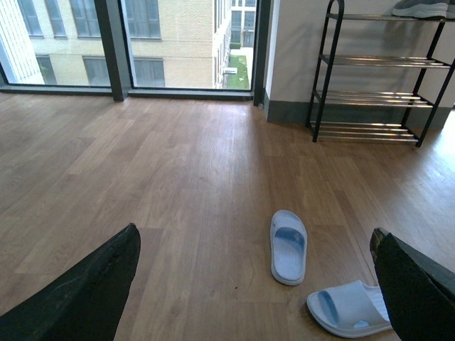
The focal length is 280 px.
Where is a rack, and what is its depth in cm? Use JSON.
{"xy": [409, 99], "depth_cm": 134.0}
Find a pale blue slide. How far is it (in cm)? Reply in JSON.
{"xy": [288, 232], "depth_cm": 73.9}
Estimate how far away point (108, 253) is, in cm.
8.2
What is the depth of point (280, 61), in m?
1.375
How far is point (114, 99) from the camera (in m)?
1.752
